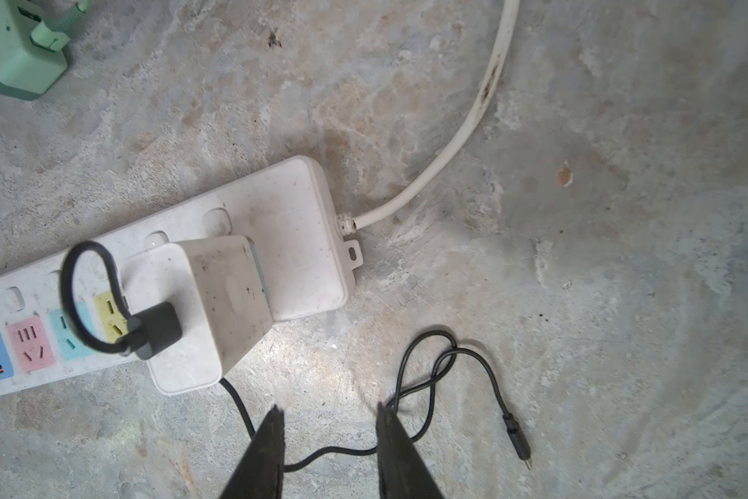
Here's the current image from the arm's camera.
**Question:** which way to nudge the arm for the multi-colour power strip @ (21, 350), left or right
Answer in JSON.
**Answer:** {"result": "left"}

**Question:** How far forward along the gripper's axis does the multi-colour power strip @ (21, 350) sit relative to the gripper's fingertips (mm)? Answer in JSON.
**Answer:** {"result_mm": 102}

